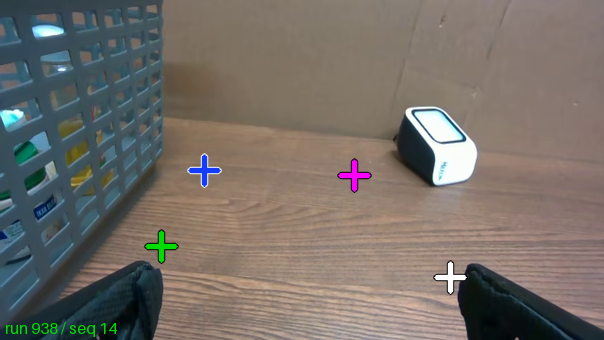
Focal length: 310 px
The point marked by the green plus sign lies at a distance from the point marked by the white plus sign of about 30.8 cm.
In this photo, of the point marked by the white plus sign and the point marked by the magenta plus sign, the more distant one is the point marked by the magenta plus sign.
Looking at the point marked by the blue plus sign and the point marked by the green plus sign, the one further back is the point marked by the blue plus sign.
